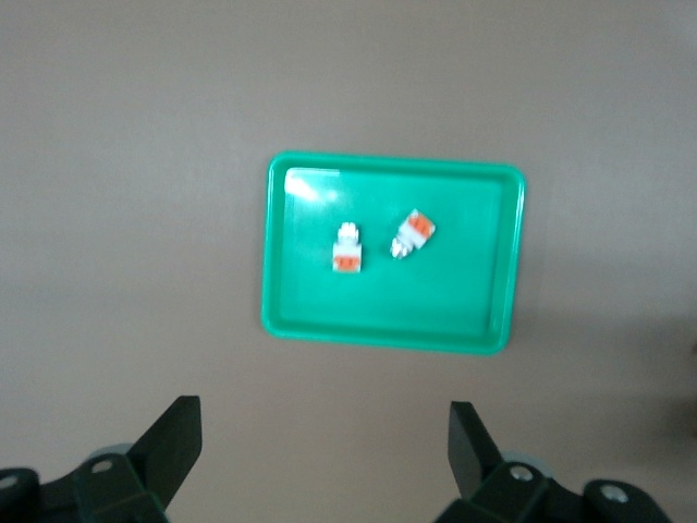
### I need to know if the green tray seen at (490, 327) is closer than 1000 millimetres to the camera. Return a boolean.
true

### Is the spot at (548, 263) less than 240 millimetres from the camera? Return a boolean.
false

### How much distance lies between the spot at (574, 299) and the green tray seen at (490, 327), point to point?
The green tray seen at (490, 327) lies at a distance from the spot at (574, 299) of about 123 millimetres.

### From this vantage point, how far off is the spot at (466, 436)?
The camera's distance to the spot at (466, 436) comes out to 126 millimetres.

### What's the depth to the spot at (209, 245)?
The distance from the camera to the spot at (209, 245) is 595 millimetres.

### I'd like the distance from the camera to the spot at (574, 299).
The camera sees the spot at (574, 299) at a depth of 581 millimetres.

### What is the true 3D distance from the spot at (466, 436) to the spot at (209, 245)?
The direct distance between the spot at (466, 436) and the spot at (209, 245) works out to 531 millimetres.

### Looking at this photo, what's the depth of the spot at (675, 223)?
The z-distance from the camera to the spot at (675, 223) is 562 millimetres.

